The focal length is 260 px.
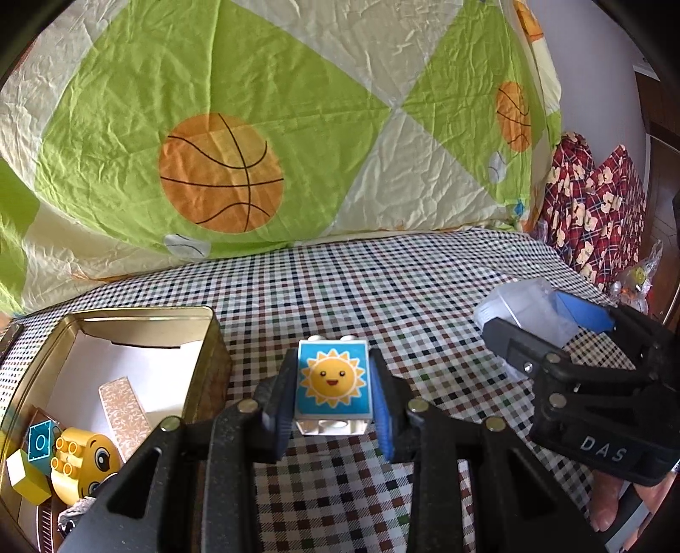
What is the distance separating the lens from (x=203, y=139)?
0.780 feet

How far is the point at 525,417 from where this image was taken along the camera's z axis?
5.58 inches

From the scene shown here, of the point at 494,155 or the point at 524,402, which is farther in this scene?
the point at 494,155

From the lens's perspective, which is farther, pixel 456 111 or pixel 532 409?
pixel 456 111

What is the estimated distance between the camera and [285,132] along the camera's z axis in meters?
0.269

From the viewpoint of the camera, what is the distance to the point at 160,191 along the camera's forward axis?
250 millimetres

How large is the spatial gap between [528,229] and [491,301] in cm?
55.3

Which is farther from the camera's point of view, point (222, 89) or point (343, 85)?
point (343, 85)

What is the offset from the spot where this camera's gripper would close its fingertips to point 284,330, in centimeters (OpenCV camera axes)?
(-4.5, 0.3, 10.8)

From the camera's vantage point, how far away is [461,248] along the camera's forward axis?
0.384 m

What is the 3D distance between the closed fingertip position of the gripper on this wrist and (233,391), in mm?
98

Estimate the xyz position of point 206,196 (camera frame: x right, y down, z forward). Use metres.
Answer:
(-0.153, -0.114, 0.275)

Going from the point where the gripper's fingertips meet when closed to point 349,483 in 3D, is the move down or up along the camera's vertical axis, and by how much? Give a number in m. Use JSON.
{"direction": "down", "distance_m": 0.078}

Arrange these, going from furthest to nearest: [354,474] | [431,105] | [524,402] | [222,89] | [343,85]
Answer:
[431,105] > [343,85] > [222,89] > [524,402] > [354,474]

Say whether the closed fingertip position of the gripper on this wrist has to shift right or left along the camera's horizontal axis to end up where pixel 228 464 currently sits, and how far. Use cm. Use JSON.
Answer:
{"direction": "left", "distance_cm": 2.6}

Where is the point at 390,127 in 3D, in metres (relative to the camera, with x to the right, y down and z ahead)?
(0.082, -0.228, 0.304)

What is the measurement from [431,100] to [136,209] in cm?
44.2

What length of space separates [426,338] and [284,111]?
11.67 inches

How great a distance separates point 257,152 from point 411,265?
244 millimetres

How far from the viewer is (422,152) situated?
1.112 feet

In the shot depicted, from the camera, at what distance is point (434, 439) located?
6.1cm

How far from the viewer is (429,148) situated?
1.109ft

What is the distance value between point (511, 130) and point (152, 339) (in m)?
0.661

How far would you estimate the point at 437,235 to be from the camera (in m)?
0.421

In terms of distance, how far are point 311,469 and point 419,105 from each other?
43.7 centimetres

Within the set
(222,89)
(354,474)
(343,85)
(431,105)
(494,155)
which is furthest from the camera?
(494,155)

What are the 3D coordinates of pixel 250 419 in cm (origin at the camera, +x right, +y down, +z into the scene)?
(-2.6, 4.0, 7.1)
